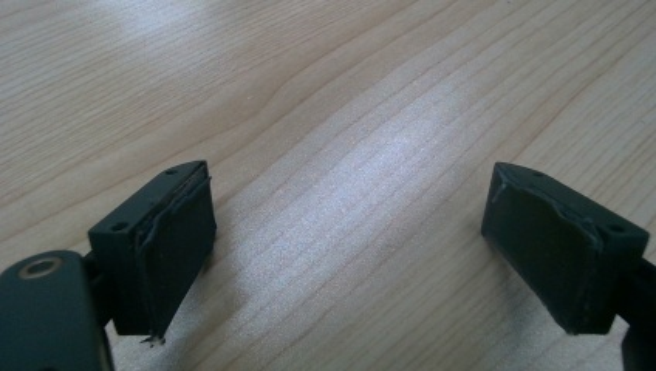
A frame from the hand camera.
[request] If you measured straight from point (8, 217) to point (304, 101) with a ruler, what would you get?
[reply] 0.102 m
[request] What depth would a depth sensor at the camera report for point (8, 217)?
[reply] 0.104 m
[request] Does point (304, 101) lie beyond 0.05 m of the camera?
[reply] yes
